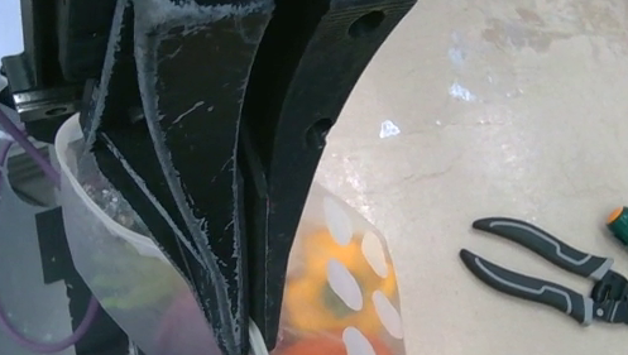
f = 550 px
3D dist the spot at pixel x=532, y=12 to the spot at pixel x=32, y=277: 49 cm
the spot at pixel x=528, y=270 camera distance: 42 cm
the spot at pixel x=600, y=110 depth (from camera): 47 cm
the spot at pixel x=532, y=12 depth: 51 cm
depth to the spot at pixel x=570, y=20: 50 cm
the spot at pixel x=542, y=273 depth estimate: 42 cm
dist the spot at pixel x=542, y=273 to the spot at pixel x=528, y=270: 1 cm
